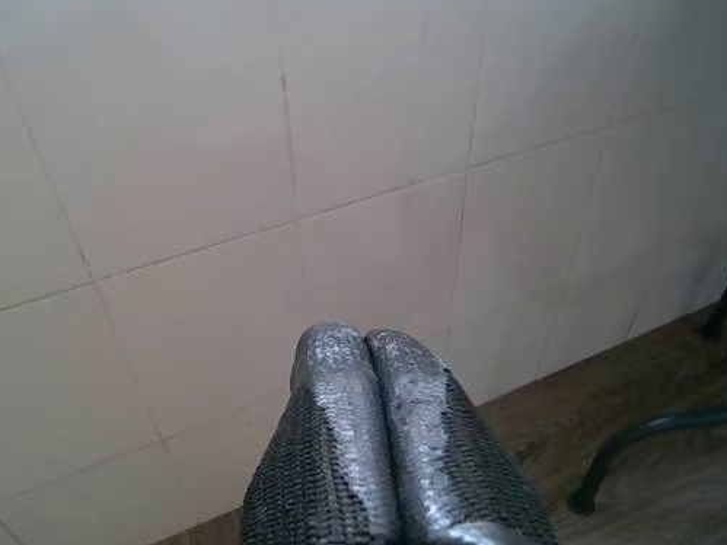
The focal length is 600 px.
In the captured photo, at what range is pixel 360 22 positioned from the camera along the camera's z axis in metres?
0.47

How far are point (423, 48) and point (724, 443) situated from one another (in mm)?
762

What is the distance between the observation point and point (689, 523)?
2.676ft

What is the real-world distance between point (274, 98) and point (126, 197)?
14.3cm

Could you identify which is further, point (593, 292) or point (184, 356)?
point (593, 292)

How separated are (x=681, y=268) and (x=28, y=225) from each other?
943 mm

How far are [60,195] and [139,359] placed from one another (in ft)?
0.64

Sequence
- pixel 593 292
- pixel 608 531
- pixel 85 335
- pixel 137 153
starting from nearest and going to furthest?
pixel 137 153
pixel 85 335
pixel 608 531
pixel 593 292

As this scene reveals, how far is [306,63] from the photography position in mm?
471

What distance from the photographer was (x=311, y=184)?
0.54m

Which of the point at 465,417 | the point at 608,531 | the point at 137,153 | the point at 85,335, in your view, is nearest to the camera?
the point at 465,417

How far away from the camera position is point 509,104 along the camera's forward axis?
23.64 inches

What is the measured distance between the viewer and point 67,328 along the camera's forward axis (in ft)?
1.68

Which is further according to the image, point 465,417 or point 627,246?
point 627,246

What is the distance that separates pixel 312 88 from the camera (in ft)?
1.60

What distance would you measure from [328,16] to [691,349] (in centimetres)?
88.4

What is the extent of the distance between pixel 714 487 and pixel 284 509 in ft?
3.23

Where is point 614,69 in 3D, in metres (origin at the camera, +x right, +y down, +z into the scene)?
(0.263, -0.213, 0.643)

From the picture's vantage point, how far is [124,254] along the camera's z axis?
0.49 metres

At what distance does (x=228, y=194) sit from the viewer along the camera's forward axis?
0.51 m

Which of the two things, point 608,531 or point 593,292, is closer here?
point 608,531

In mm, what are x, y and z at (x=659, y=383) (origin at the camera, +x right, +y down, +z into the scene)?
(475, 180, 975)

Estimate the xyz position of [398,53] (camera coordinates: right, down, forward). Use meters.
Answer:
(0.029, -0.184, 0.506)
